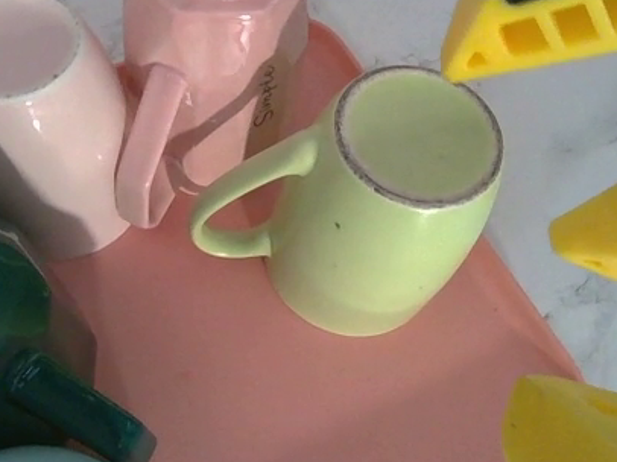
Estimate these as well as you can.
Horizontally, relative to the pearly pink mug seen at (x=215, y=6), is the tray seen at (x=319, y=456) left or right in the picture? Right.
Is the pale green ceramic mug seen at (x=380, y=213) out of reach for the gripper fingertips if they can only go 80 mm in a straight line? Yep.
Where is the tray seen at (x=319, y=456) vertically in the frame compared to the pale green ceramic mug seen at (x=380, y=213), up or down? Down.
